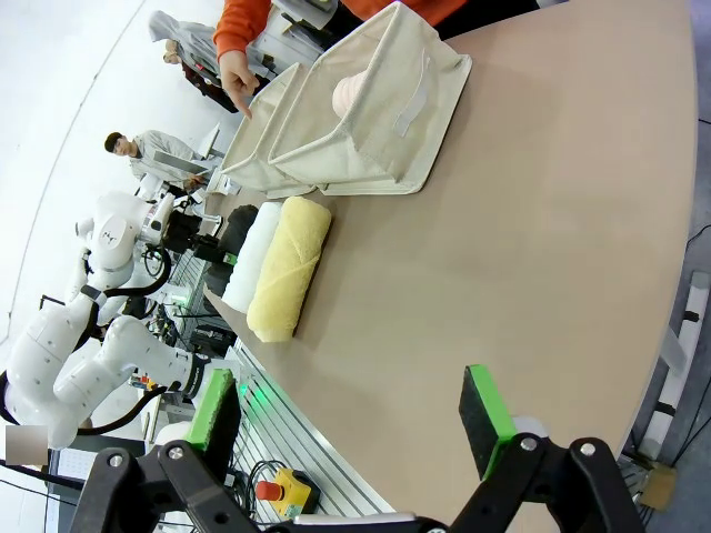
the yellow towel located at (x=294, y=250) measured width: 0.076 metres
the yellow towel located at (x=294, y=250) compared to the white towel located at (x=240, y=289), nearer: the yellow towel
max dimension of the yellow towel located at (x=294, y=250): 0.221 metres
